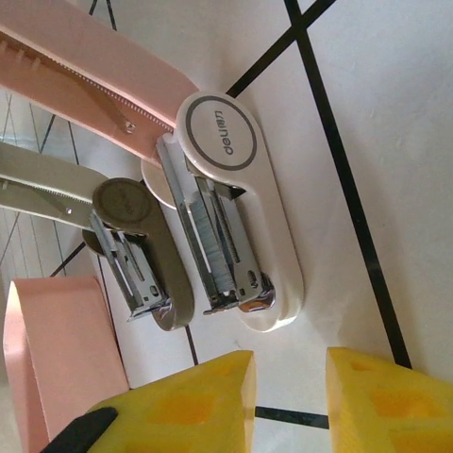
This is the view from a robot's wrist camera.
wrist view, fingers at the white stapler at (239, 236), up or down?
Up

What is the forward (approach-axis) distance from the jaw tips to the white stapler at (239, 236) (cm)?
1.9 centimeters

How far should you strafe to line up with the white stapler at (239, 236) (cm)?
Left: 1.3 centimeters

